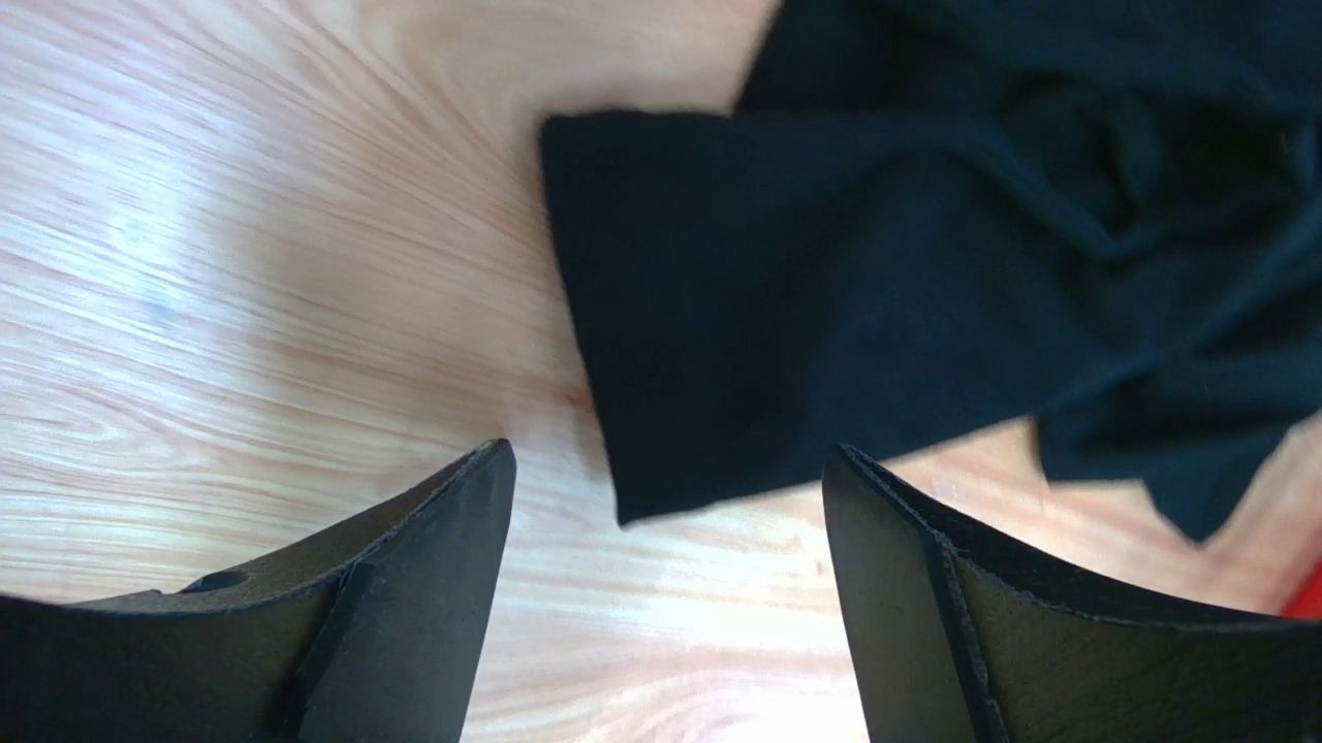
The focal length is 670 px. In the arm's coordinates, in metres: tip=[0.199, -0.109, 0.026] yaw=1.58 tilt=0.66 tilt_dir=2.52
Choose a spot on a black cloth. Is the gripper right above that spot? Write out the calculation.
Black cloth: pixel (984, 228)
Going straight down, the gripper lands at: (652, 448)
Error right in the picture: about 0.084 m
Error up in the picture: about 0.047 m
Picture right, in the arm's axes = (cos(yaw), sin(yaw)) = (cos(1.58), sin(1.58)) = (-0.009, 1.000)
Picture up, in the arm's axes = (-sin(yaw), cos(yaw)) = (-1.000, -0.009)
Move = error right * picture right + error up * picture up = 0.084 * (-0.009, 1.000) + 0.047 * (-1.000, -0.009) = (-0.048, 0.084) m
Target = tip + move = (0.199, -0.109) + (-0.048, 0.084) = (0.151, -0.025) m
Distance to move = sqrt((-0.048)^2 + 0.084^2) = 0.097 m
Lined up (within 0.02 m)? 0.097 >= 0.02, so no
